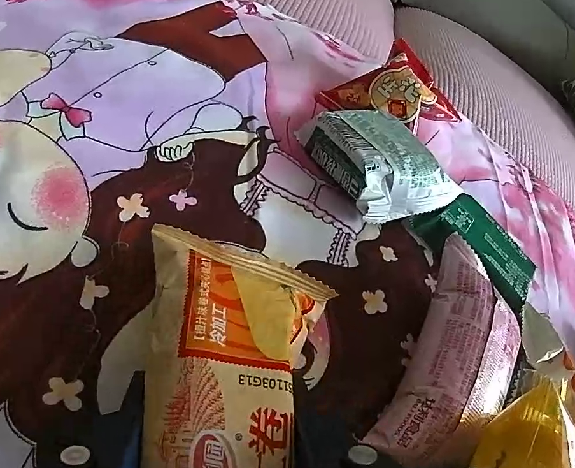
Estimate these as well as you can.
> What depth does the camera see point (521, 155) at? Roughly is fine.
~0.39 metres
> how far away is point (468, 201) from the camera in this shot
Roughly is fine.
~0.21 metres
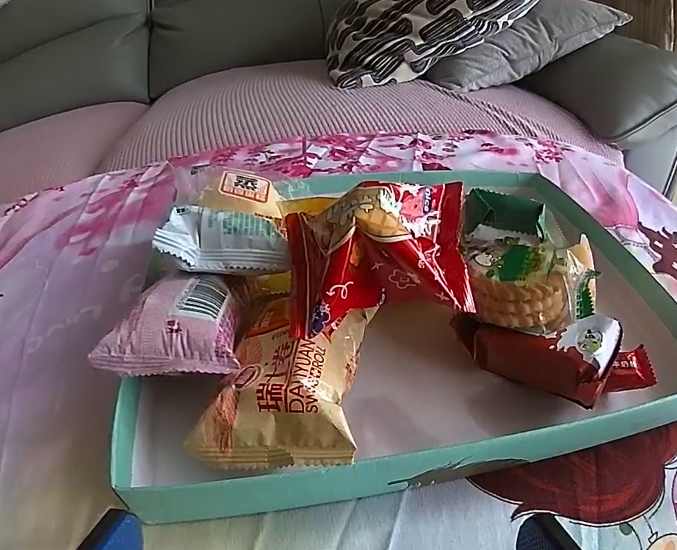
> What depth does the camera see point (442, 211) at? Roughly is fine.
~0.19 metres
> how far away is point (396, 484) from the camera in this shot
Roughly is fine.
~0.15 metres
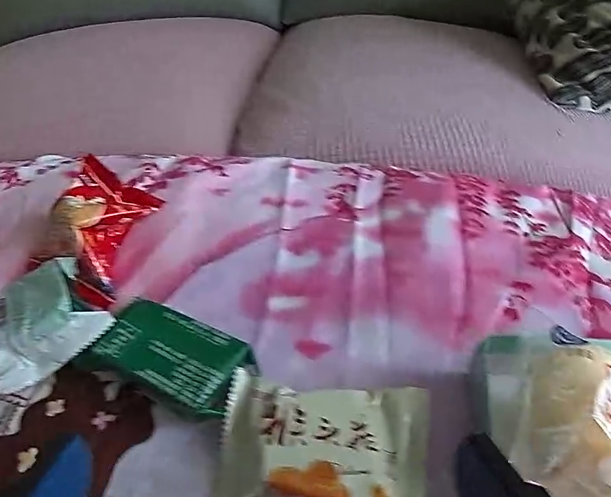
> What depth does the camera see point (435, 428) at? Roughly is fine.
~0.19 metres
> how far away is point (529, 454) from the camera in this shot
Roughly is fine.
~0.15 metres
